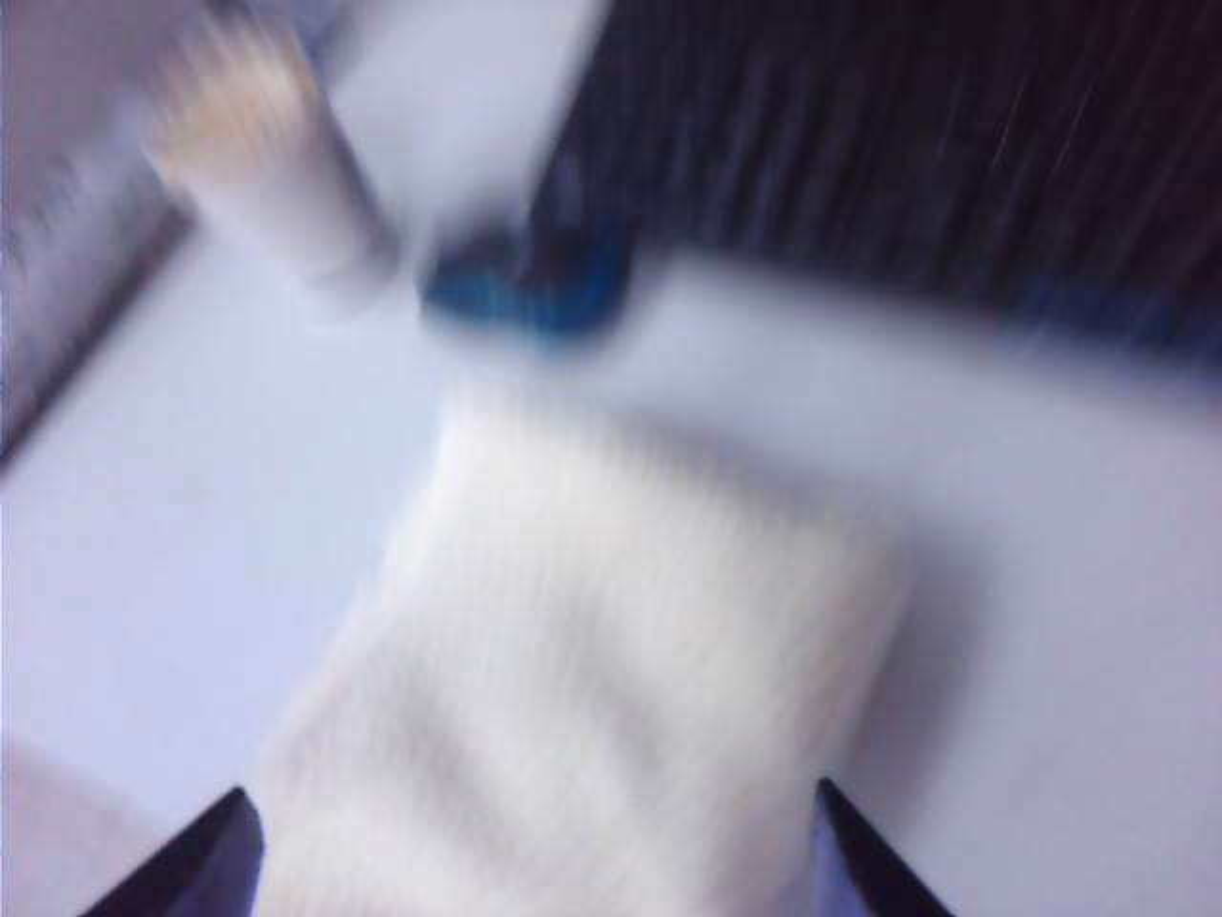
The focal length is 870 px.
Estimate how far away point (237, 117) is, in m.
0.35
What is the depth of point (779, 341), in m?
0.32
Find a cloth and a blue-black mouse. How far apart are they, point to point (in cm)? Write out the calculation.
Cloth: at (583, 705), depth ≈ 23.8 cm
Blue-black mouse: at (548, 285), depth ≈ 33.3 cm
Offset across the image ≈ 13.5 cm
Depth offset = 33.3 − 23.8 = 9.5 cm
Distance = √(offset across the image² + depth offset²) = √(13.5² + 9.5²) = 16.5 cm
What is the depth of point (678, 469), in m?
0.26
